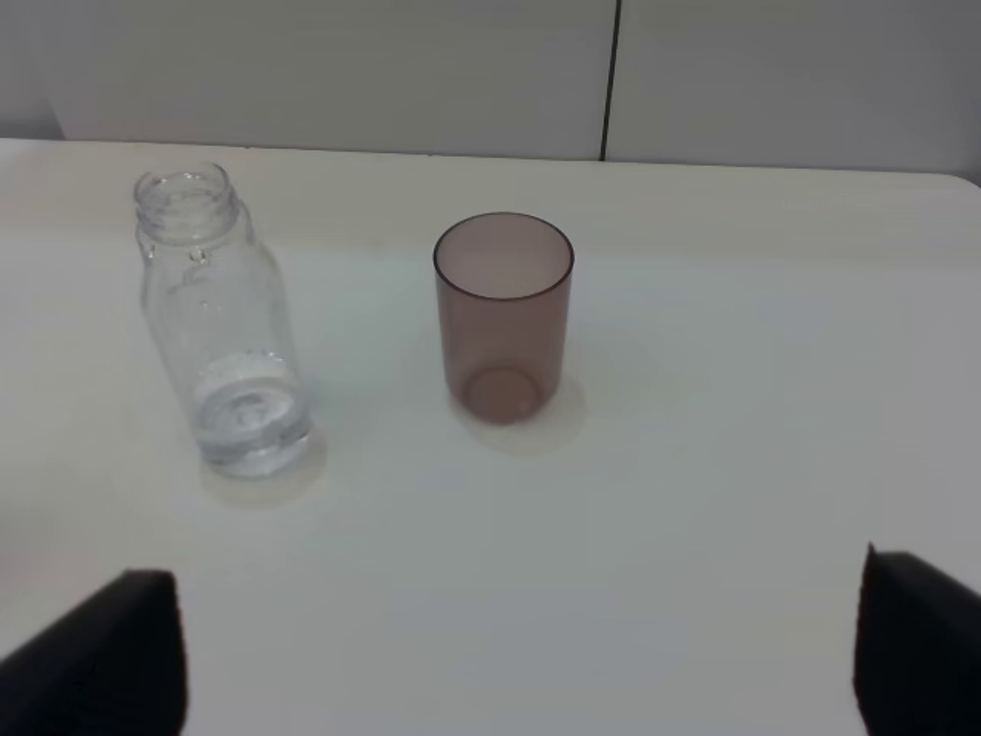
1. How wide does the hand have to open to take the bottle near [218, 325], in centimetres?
That'd be about 6.2 cm.
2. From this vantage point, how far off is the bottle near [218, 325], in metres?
About 0.419 m from the camera.
